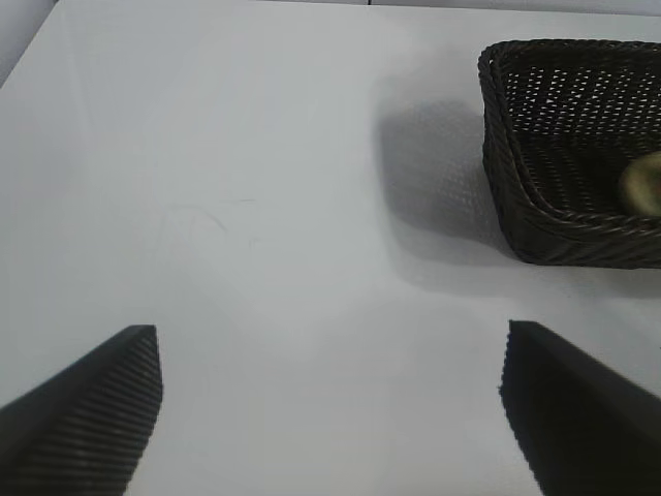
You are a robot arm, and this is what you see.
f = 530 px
Which is closer to where the photo was taken from, the spot at pixel (469,63) or the spot at pixel (185,357)? Tell me briefly. Answer: The spot at pixel (185,357) is closer.
Any basket in view? Return a boolean. Answer: true
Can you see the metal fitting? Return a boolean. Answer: false
Give me the range from the camera to the spot at pixel (51,220). Tell me briefly. Answer: 37.3 centimeters from the camera.
